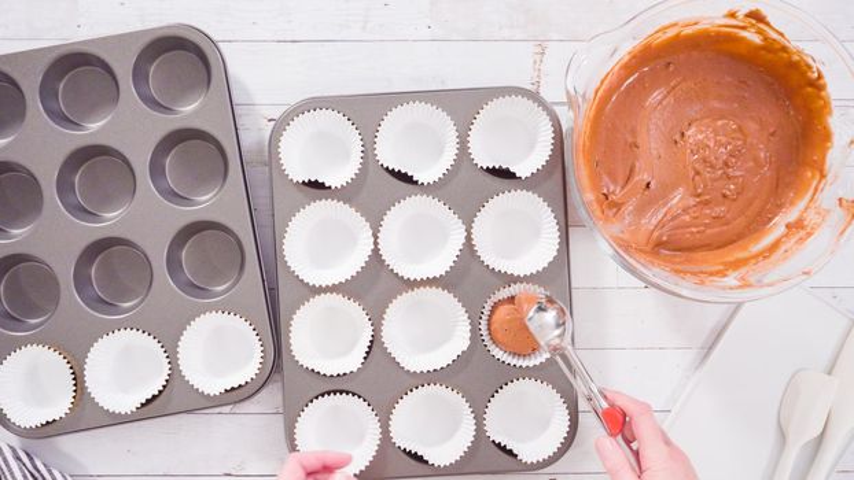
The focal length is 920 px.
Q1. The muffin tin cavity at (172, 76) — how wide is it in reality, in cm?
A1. It measures about 7.0 cm.

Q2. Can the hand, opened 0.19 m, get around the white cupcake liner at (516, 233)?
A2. Yes.

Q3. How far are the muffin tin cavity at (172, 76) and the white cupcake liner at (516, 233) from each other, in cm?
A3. Best guess: 34.4 cm.

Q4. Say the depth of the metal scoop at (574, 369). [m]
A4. It's about 0.770 m away.

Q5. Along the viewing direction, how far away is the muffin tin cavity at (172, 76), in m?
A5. It's about 0.837 m away.

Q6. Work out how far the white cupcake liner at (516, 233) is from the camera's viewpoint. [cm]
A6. Maybe 82.3 cm.

